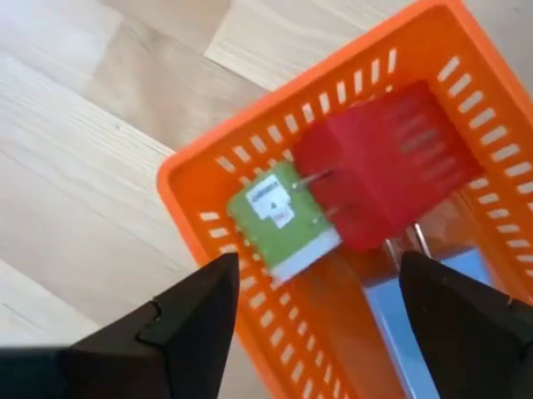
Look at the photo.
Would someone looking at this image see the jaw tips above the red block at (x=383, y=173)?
No

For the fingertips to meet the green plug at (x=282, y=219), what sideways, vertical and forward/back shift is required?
Left 0.5 inches, up 0.1 inches and forward 1.2 inches

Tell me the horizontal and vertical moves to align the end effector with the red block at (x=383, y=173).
Right 0.9 inches and up 0.8 inches

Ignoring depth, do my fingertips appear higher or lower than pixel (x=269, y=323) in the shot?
Higher

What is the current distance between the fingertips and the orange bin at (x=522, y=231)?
3.3 inches

